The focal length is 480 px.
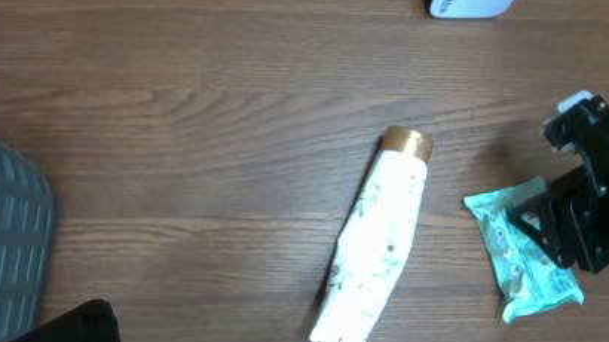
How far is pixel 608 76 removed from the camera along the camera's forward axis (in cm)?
50.8

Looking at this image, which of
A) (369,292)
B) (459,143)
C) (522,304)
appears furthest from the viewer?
(459,143)

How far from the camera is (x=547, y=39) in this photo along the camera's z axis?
0.513 meters

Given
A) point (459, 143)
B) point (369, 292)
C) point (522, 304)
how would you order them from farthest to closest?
1. point (459, 143)
2. point (522, 304)
3. point (369, 292)

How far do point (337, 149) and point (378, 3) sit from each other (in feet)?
0.554

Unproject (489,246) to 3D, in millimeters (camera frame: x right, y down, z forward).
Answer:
(186, 75, 468)

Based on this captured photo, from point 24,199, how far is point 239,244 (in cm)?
17.5

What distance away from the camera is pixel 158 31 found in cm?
49.9

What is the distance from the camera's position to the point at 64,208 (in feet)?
1.532

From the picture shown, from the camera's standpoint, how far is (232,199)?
47.2 cm

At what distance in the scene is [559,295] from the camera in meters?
0.441

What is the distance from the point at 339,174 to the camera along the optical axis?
48.0cm

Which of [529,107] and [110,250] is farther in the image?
[529,107]

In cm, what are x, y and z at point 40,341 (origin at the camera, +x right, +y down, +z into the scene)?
(-4.1, 2.7, 8.2)

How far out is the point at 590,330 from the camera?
0.459 meters

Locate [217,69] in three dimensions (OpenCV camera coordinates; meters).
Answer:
(-0.085, -0.102, 0.494)

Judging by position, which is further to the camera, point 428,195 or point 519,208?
point 428,195

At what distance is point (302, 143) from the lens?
484 mm

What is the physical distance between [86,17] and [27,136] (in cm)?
12.8

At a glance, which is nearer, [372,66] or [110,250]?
[110,250]

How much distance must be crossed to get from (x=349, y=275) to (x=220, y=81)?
0.752 ft

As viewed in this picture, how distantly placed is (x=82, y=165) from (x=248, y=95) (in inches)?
6.54

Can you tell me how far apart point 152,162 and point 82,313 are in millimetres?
398
